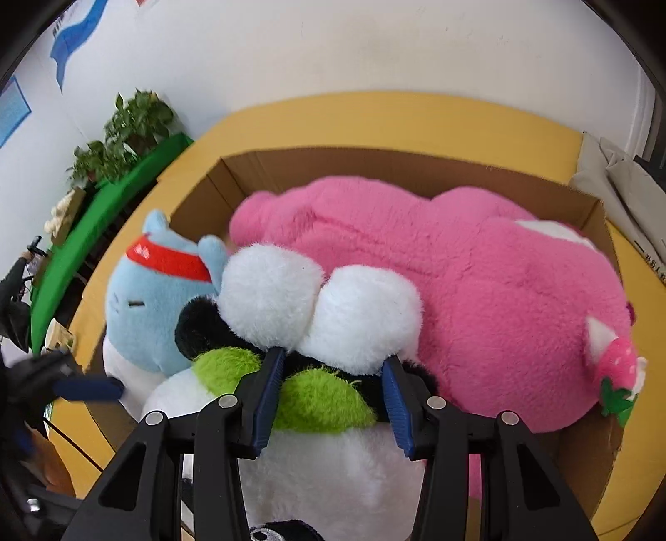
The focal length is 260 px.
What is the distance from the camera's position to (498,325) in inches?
3.60

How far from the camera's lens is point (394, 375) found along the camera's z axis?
0.08m

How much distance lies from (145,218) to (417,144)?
0.56 metres

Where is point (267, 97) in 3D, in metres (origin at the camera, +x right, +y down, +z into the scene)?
(-0.201, -0.623, 0.650)

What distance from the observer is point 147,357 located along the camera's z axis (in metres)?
0.12

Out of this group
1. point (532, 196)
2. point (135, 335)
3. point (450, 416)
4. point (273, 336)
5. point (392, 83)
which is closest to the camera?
point (450, 416)

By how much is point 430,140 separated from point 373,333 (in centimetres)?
36.8

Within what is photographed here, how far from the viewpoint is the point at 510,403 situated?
87 mm

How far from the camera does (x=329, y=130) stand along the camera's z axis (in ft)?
1.34

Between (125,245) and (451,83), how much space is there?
852mm

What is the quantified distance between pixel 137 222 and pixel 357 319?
24.36 inches

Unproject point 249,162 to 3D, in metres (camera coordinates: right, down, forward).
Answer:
(-0.097, -0.152, 0.276)

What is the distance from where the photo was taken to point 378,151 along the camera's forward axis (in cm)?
19.4

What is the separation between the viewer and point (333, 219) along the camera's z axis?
0.430 feet

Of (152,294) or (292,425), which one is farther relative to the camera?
(152,294)

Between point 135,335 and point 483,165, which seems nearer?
point 135,335

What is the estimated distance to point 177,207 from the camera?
25.9 cm
